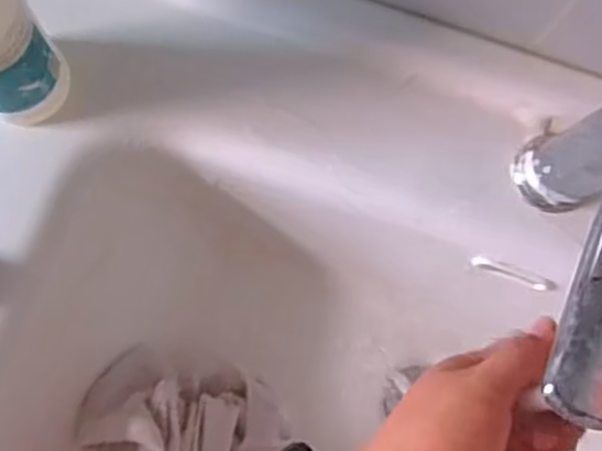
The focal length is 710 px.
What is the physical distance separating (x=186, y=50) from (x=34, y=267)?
181 mm

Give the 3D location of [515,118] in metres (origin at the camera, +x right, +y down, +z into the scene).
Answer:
(0.143, -0.073, 0.485)

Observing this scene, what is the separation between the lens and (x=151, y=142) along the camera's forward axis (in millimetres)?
489

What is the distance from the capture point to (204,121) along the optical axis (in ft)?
1.621

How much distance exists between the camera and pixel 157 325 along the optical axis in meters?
0.553

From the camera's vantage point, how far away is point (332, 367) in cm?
58.9

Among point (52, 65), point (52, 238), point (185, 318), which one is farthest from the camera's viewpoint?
point (185, 318)

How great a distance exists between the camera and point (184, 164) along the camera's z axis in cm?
50.8

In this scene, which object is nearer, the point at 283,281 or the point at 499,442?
the point at 499,442

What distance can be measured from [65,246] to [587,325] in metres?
0.332

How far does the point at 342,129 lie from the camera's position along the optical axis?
49.2cm

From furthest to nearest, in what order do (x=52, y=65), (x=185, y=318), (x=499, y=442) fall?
(x=185, y=318), (x=52, y=65), (x=499, y=442)

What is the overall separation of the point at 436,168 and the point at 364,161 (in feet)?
0.160

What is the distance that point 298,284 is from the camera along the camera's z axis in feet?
1.901

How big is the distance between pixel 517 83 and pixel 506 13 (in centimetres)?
4.7

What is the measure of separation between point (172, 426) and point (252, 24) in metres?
0.291

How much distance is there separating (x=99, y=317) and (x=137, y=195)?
9.6 centimetres

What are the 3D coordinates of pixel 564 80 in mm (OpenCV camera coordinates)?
(168, -94, 469)

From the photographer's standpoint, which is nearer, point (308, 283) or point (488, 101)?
point (488, 101)

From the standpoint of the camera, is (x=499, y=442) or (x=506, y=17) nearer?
(x=499, y=442)

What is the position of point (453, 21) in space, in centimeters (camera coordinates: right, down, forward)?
(9.8, -13.3, 46.3)

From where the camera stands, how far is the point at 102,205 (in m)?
0.494

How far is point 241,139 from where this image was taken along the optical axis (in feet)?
1.635
